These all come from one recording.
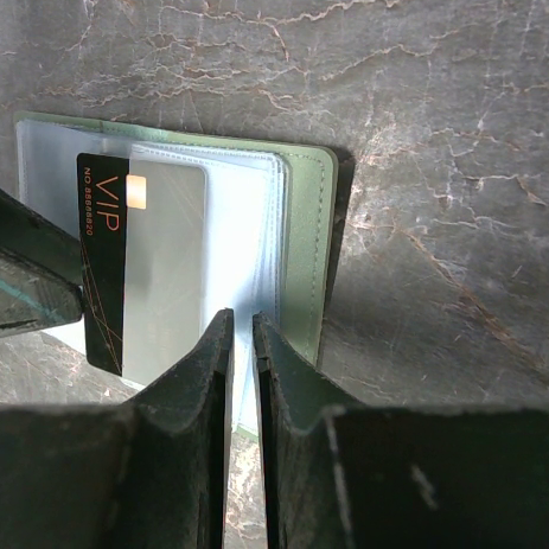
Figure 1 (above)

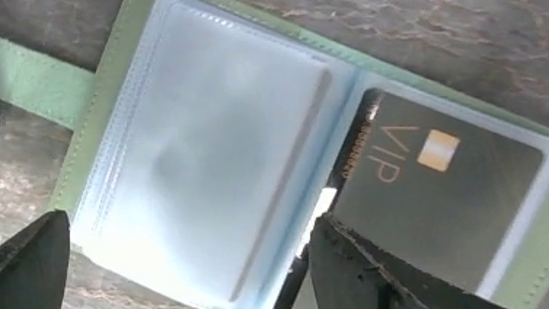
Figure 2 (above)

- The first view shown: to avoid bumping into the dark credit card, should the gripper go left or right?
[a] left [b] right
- b
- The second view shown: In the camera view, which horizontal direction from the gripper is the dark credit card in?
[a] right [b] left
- a
